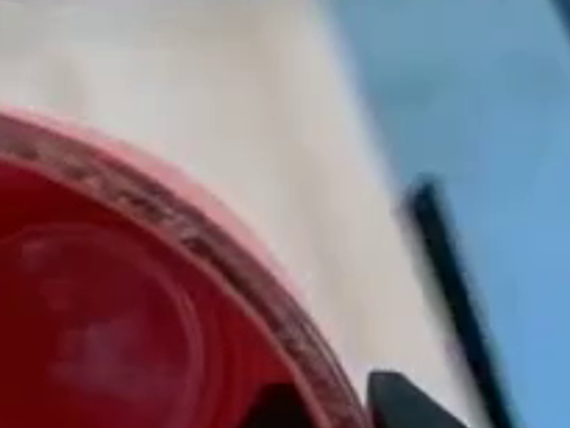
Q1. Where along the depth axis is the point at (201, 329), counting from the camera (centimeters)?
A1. 14.3 centimeters

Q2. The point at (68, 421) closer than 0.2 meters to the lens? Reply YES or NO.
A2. YES

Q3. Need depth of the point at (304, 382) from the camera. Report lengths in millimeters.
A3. 83 millimeters

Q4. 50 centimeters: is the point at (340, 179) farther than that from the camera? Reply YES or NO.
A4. NO

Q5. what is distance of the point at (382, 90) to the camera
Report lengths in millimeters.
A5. 1570 millimeters

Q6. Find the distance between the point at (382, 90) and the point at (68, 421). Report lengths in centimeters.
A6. 145.9 centimeters

